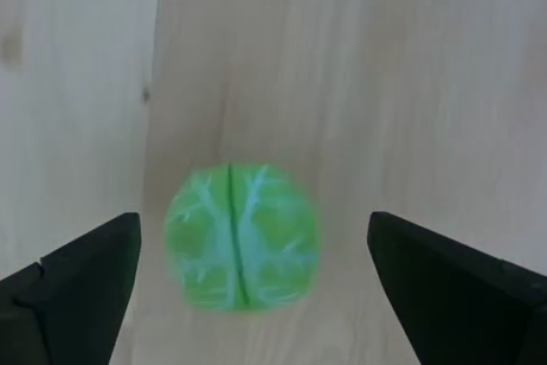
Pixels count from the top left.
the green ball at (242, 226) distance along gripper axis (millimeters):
8
